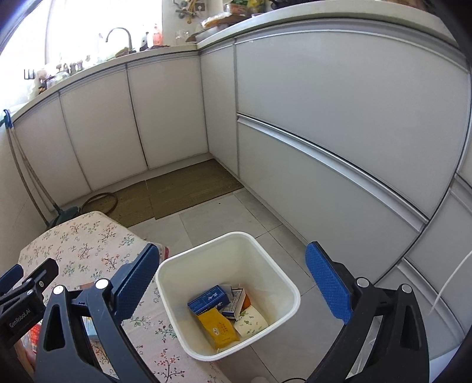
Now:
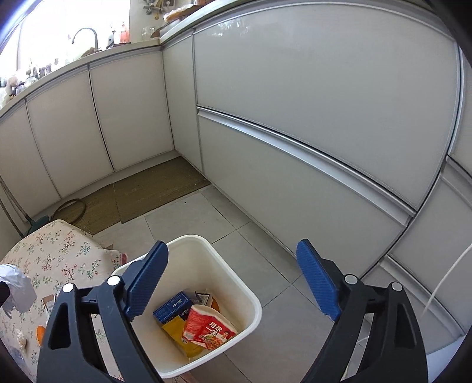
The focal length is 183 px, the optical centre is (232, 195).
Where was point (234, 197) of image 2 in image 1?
[268, 201]
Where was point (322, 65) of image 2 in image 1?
[358, 90]
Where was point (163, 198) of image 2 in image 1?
[197, 198]
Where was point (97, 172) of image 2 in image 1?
[131, 168]
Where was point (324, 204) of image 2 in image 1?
[353, 211]
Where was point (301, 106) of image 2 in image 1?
[338, 124]
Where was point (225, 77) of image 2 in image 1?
[268, 90]
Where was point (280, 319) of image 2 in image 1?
[304, 316]
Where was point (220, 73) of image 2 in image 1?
[263, 85]
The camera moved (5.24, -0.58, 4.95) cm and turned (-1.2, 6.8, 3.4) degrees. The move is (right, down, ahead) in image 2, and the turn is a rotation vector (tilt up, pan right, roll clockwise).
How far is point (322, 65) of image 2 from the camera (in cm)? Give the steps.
Same point in image 1: (358, 90)
Lens distortion: too large to triangulate
Depth by eye ≈ 22.3 cm
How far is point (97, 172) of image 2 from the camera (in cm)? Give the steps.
Same point in image 1: (131, 168)
Lens distortion: too large to triangulate
Depth by eye ≈ 82.6 cm
